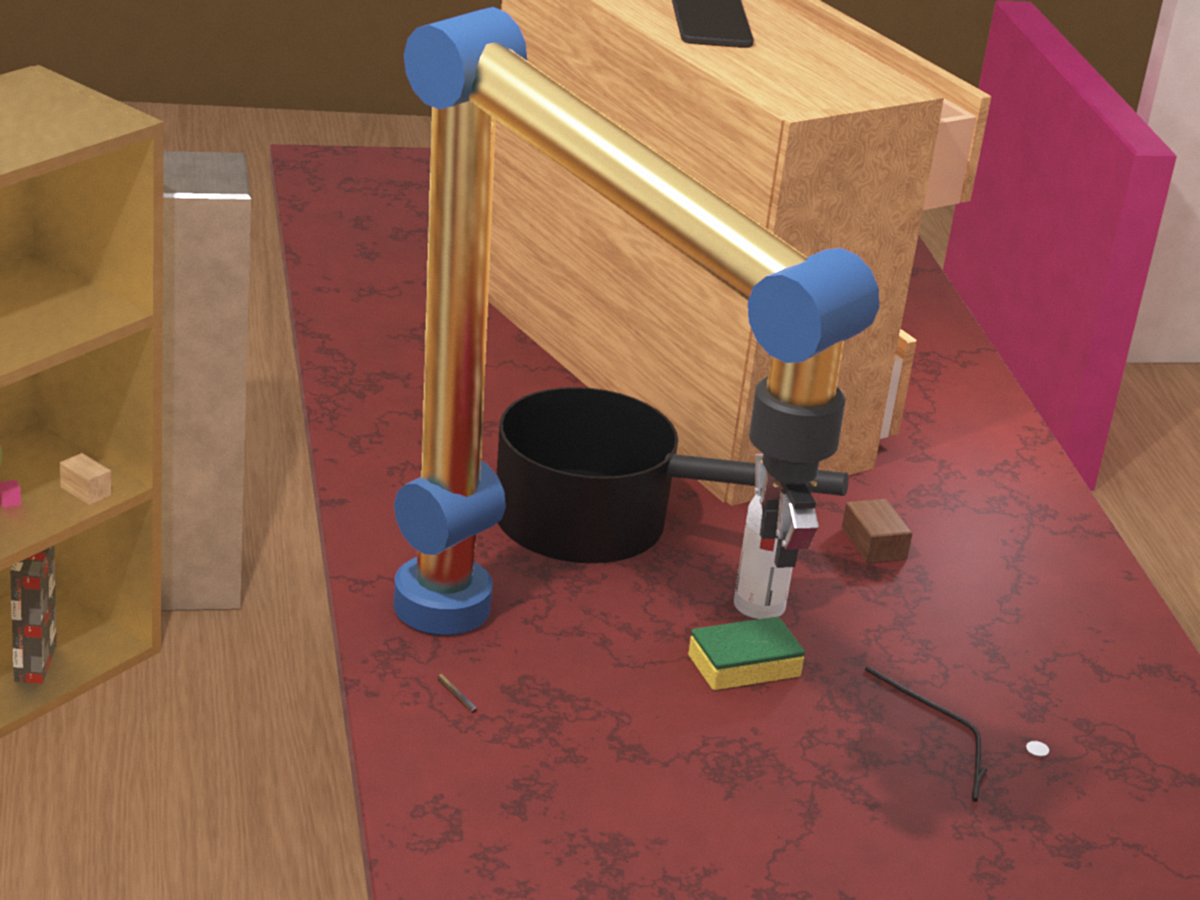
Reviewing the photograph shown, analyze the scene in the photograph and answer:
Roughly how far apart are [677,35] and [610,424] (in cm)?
38.3

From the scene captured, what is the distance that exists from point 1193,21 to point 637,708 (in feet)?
7.612

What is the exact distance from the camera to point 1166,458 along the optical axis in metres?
3.899

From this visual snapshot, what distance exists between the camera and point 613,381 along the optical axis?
2.395 metres

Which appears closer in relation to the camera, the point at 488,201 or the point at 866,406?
the point at 488,201

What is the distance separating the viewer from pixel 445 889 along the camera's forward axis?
5.710 feet

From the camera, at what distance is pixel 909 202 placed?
2.191 m

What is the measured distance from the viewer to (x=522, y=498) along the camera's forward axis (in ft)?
7.007

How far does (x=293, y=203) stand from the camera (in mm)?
2758

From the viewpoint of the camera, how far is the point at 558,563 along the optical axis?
214.2cm

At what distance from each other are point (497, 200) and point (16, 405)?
88.1 cm

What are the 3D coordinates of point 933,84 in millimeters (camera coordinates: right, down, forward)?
(329, -360, 2265)

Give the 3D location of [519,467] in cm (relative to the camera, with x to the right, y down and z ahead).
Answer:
(-7.4, 1.6, 212.4)

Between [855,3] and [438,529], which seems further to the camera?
[855,3]

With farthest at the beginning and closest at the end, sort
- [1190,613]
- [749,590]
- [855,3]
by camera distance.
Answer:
[855,3], [1190,613], [749,590]

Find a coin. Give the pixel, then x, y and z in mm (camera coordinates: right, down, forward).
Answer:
[1037,749], at (374, 256, 1965)

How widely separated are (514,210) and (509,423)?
0.378 m

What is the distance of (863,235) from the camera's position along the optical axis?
7.148 ft
